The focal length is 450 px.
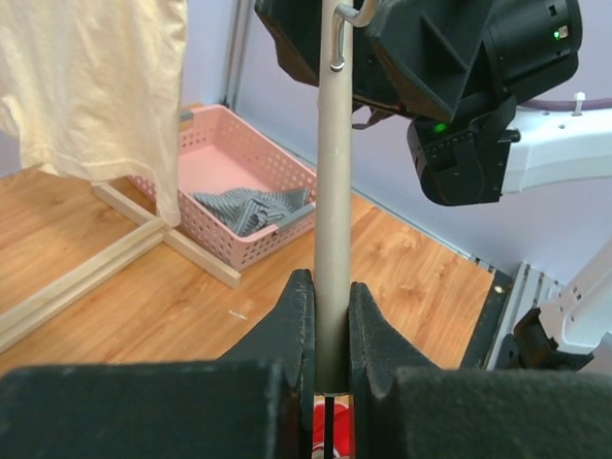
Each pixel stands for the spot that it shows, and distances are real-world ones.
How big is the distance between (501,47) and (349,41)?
175mm

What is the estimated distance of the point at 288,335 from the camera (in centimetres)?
9.6

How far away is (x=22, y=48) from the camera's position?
0.359m

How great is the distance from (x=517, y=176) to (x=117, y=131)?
345 millimetres

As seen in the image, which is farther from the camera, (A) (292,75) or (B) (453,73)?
(A) (292,75)

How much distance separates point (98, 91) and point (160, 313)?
0.974ft

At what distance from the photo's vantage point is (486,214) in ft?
2.766

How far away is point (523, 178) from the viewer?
32.5 cm

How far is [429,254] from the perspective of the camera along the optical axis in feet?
2.617

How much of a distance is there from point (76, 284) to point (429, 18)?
52.2cm

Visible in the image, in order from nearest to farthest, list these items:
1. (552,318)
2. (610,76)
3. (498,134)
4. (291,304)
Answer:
(291,304)
(498,134)
(552,318)
(610,76)

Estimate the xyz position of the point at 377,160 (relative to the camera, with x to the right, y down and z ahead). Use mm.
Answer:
(150, -143, 922)

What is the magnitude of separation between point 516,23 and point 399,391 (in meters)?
0.285

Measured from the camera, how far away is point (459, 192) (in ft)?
1.051

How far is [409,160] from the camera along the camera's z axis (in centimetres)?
88.1

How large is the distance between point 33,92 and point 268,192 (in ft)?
1.508

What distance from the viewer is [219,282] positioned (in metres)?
0.640

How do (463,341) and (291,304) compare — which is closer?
(291,304)

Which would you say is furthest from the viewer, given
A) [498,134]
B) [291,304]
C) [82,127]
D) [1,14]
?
[82,127]

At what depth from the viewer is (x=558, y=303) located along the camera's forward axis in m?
0.496

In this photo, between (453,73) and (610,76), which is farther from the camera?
(610,76)

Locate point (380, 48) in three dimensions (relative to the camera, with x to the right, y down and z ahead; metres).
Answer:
(0.025, -0.059, 0.145)

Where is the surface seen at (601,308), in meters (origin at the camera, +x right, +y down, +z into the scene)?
(0.315, 0.085, 0.448)
